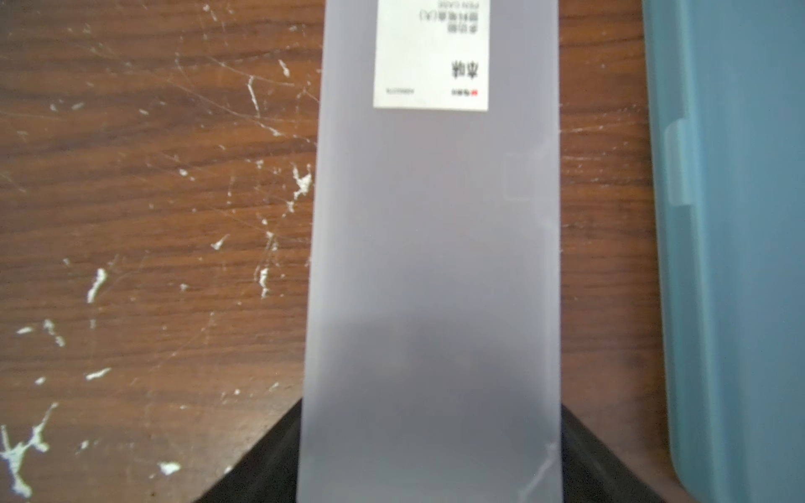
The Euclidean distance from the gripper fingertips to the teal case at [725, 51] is 15.0 cm.
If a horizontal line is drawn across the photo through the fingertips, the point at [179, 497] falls below it.
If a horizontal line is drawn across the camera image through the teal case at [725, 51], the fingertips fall below it.
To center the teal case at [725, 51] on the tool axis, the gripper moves 10.0 cm right and 10.2 cm up.
